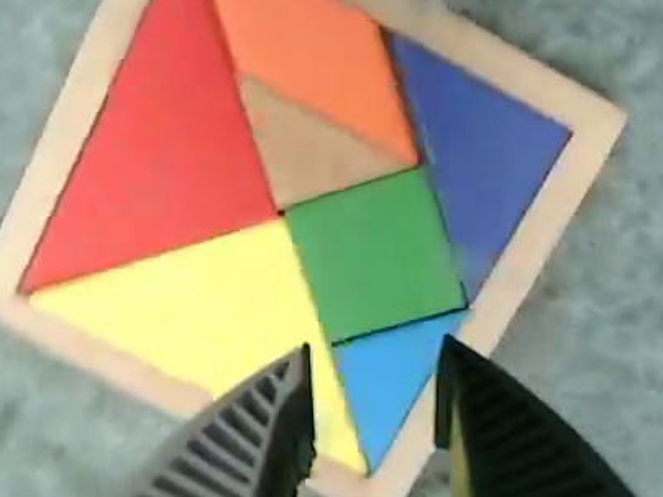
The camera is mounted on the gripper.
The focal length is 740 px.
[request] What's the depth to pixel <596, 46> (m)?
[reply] around 0.161 m
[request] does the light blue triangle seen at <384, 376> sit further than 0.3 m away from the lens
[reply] no
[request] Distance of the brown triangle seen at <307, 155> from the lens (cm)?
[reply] around 16.4 cm
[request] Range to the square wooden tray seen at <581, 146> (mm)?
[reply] around 158 mm
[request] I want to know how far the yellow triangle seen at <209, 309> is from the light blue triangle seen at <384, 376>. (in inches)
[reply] around 1.7 in
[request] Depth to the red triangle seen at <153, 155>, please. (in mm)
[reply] around 168 mm
